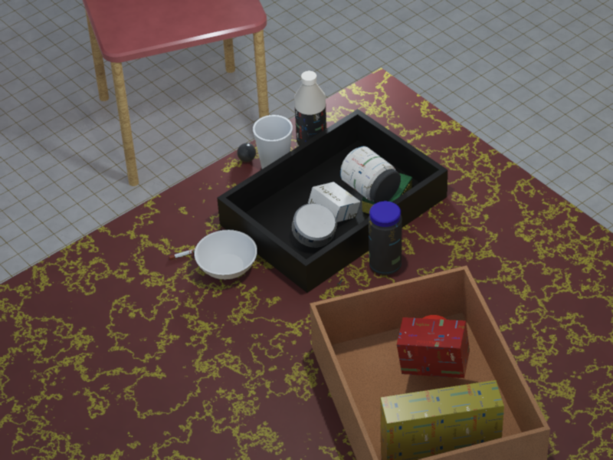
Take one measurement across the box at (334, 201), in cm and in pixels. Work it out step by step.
Real size ≈ 10.2 cm
Edge pixels: (313, 187), (355, 215)
Size in pixels = √((355 - 313)² + (215 - 187)²) = 50 px
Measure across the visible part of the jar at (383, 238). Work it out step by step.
Real size ≈ 6.1 cm
Edge pixels: (368, 238), (401, 238)
Size in pixels = 401 - 368 = 33 px
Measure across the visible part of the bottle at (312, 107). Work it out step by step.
Real size ≈ 6.2 cm
Edge pixels: (295, 109), (326, 107)
Size in pixels = √((326 - 295)² + (109 - 107)²) = 31 px
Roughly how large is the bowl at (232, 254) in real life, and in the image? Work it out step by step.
Real size ≈ 11.8 cm
Edge pixels: (195, 254), (256, 254)
Size in pixels = 256 - 195 = 61 px
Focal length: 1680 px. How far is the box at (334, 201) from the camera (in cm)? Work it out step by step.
Distance from the camera = focal length × real size / size in pixels = 1680 × 10.2 / 50 = 342.7 cm
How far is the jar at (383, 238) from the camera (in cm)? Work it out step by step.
Distance from the camera = focal length × real size / size in pixels = 1680 × 6.1 / 33 = 310.5 cm
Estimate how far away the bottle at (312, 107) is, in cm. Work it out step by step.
Distance from the camera = focal length × real size / size in pixels = 1680 × 6.2 / 31 = 336.0 cm
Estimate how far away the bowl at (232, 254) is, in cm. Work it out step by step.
Distance from the camera = focal length × real size / size in pixels = 1680 × 11.8 / 61 = 325.0 cm
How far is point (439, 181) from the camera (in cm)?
333.7
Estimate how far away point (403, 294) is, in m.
3.077
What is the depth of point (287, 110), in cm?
481.4
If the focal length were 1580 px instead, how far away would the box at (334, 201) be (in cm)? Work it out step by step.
Distance from the camera = focal length × real size / size in pixels = 1580 × 10.2 / 50 = 322.3 cm
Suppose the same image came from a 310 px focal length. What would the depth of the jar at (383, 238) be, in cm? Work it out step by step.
Distance from the camera = focal length × real size / size in pixels = 310 × 6.1 / 33 = 57.3 cm
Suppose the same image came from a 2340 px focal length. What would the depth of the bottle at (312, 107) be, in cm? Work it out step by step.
Distance from the camera = focal length × real size / size in pixels = 2340 × 6.2 / 31 = 468.0 cm
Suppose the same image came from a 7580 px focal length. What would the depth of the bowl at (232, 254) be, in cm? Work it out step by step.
Distance from the camera = focal length × real size / size in pixels = 7580 × 11.8 / 61 = 1466.3 cm
